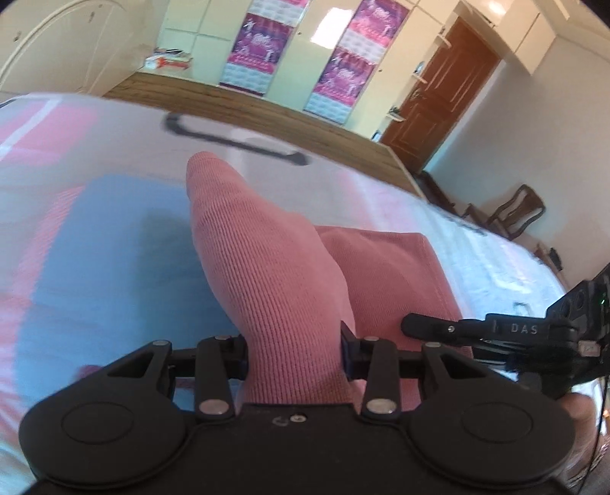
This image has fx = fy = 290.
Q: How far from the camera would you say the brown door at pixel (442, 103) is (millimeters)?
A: It's about 2719 millimeters away.
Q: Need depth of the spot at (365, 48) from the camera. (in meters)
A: Close to 1.840 meters.
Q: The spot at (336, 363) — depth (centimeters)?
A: 10.8 centimeters or so.
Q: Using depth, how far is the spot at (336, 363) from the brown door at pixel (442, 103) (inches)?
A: Looks like 144.1 inches.
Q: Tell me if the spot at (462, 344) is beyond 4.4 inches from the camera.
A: yes
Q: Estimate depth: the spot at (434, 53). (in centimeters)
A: Around 220.4 centimeters.
